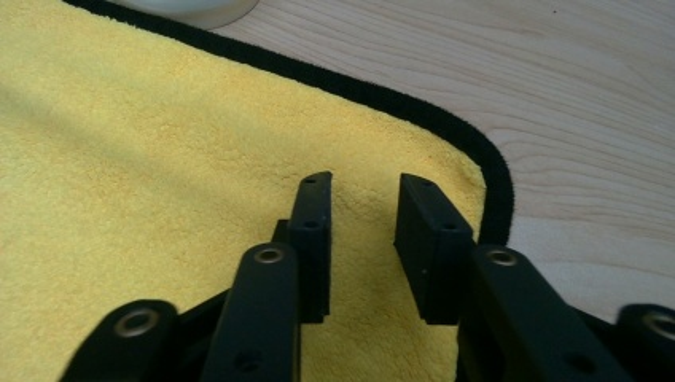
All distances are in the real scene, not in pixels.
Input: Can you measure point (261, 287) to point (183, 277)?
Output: They're about 4.2 cm apart.
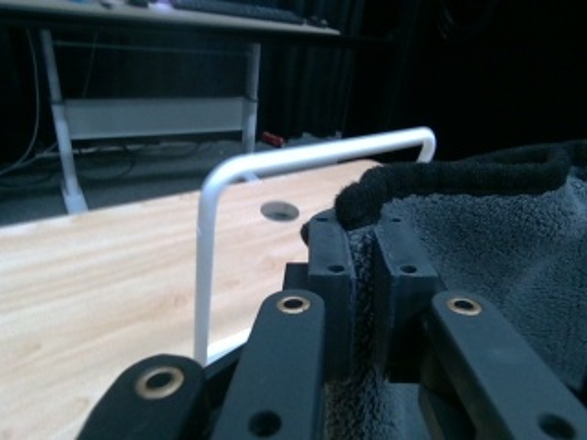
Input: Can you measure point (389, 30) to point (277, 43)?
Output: They're about 48.5 cm apart.
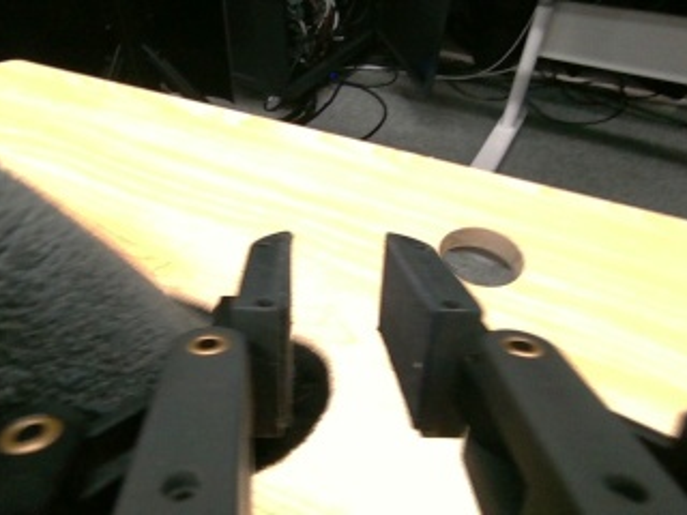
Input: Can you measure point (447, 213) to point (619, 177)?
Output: They're about 127.0 cm apart.
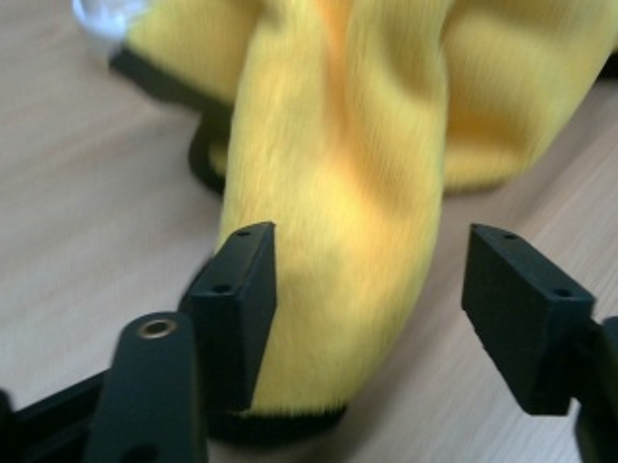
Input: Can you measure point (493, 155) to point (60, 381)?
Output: They're about 19.4 cm apart.
